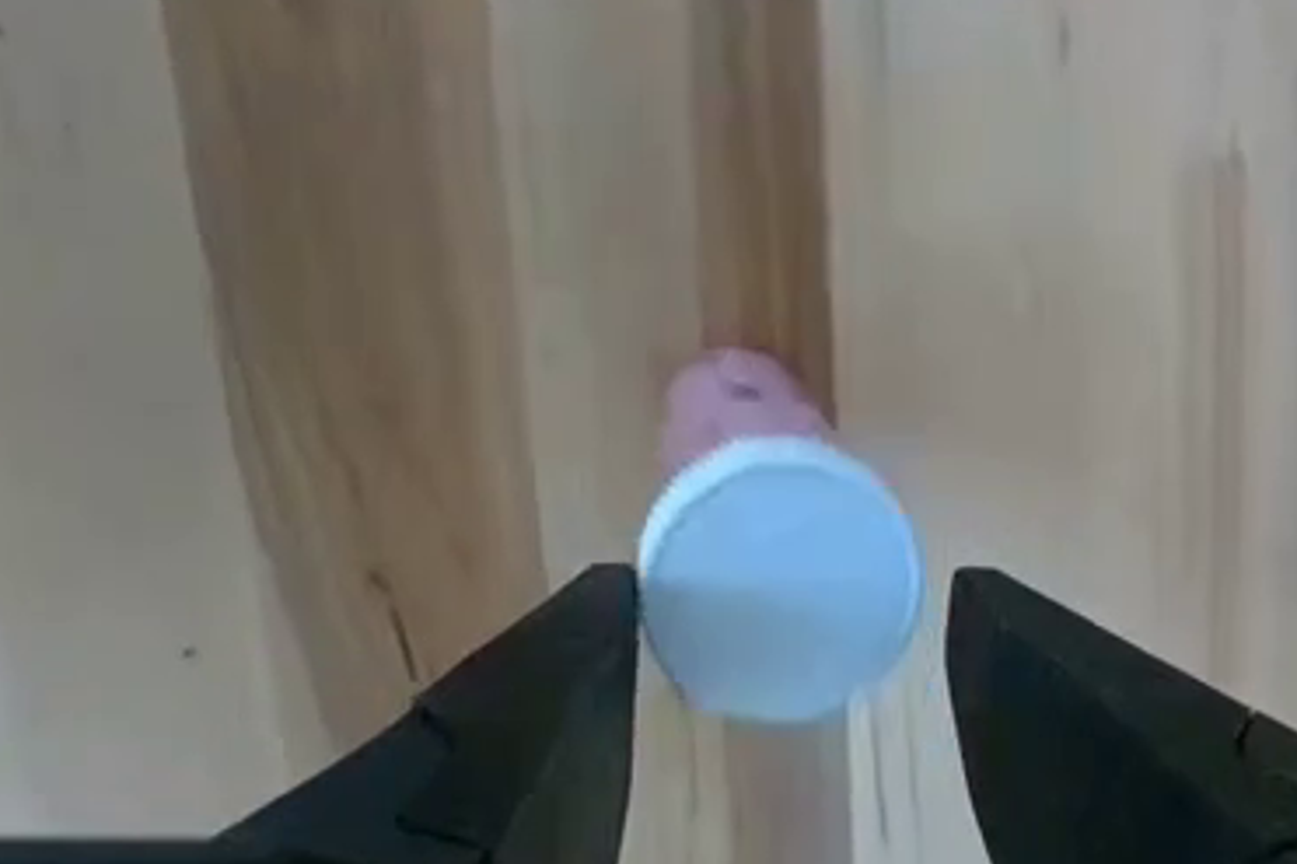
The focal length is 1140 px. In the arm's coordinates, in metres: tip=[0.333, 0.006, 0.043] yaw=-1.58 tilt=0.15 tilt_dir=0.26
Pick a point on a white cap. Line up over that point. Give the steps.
White cap: at (777, 582)
Going straight down, the gripper lands at: (814, 622)
Gap right in the image ~ -0.004 m
Gap up in the image ~ 0.006 m
Image right, in the arm's axes = (cos(yaw), sin(yaw)) = (cos(-1.58), sin(-1.58)) = (-0.009, -1.000)
Image up, in the arm's axes = (-sin(yaw), cos(yaw)) = (1.000, -0.009)
Move = gap right * image right + gap up * image up = -0.004 * (-0.009, -1.000) + 0.006 * (1.000, -0.009) = (0.006, 0.004) m
Target = tip + move = (0.333, 0.006) + (0.006, 0.004) = (0.339, 0.010) m
Distance to move = sqrt(0.006**2 + 0.004**2) = 0.007 m
Already lined up (within 0.02 m)? 0.007 < 0.02, so yes
